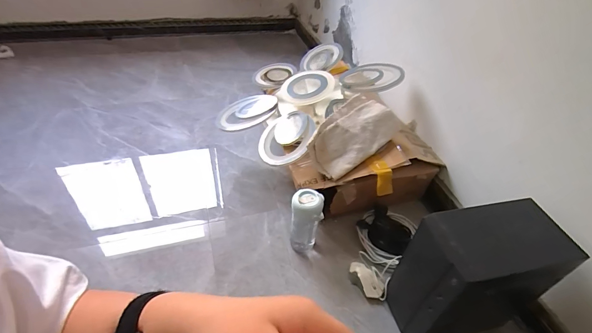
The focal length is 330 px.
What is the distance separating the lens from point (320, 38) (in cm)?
182.8

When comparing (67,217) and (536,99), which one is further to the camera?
(67,217)

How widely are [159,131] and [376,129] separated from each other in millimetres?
858

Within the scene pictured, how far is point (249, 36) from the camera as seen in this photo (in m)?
2.066

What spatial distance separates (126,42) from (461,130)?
1796mm

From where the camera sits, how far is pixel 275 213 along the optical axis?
1.109m

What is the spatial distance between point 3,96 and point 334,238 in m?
1.508

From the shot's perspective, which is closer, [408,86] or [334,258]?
[334,258]

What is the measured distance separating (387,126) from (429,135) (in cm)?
25.4

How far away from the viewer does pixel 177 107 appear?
4.935 feet

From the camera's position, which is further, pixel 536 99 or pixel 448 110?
pixel 448 110

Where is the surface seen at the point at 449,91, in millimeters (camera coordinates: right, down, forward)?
(520, -253, 1111)

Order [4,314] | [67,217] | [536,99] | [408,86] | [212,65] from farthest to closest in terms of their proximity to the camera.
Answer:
[212,65]
[408,86]
[67,217]
[536,99]
[4,314]

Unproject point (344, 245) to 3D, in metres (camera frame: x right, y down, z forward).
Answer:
(0.152, 0.249, 1.042)

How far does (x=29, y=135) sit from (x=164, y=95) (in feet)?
1.764

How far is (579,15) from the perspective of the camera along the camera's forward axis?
825 millimetres

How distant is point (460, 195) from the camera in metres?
1.048

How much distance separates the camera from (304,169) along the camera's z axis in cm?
102.3

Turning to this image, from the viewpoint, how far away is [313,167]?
1005 millimetres

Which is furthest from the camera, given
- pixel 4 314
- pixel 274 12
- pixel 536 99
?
pixel 274 12

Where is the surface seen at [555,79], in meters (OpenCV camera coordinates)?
(0.671, -0.227, 0.850)

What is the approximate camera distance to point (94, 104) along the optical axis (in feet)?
4.766

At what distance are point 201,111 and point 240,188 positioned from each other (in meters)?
0.499
